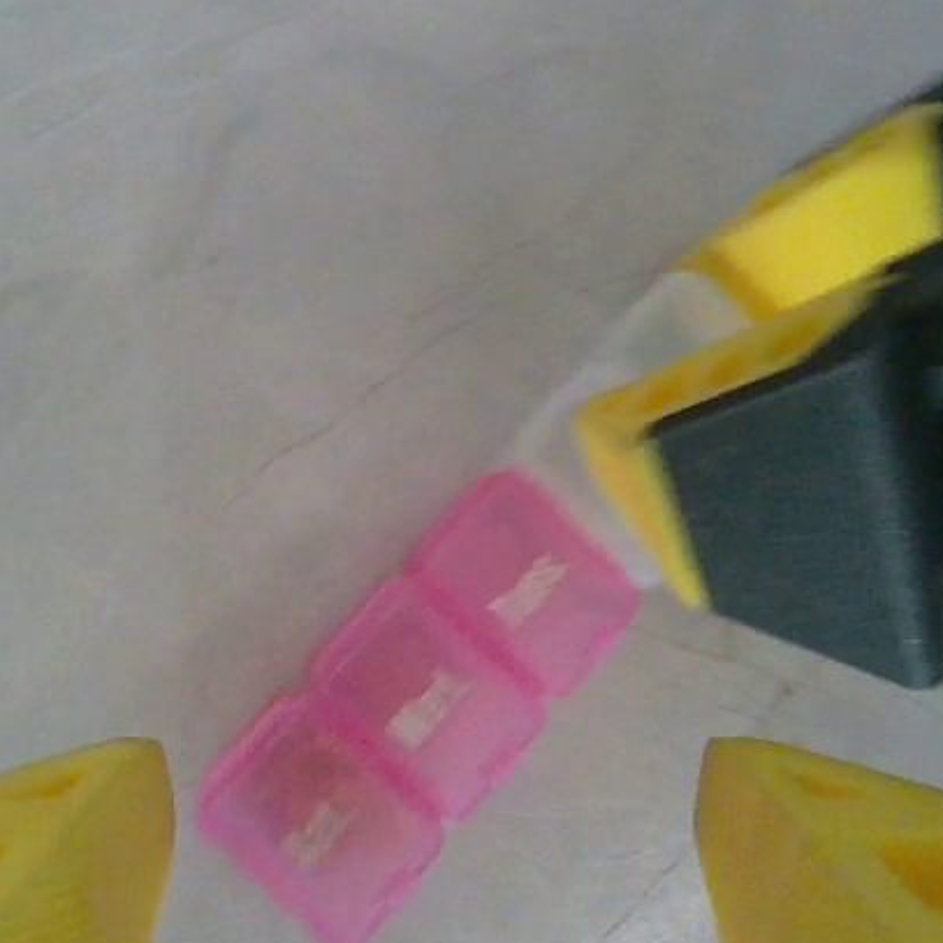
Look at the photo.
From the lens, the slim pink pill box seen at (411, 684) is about 16cm away.
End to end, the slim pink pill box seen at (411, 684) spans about 4cm.
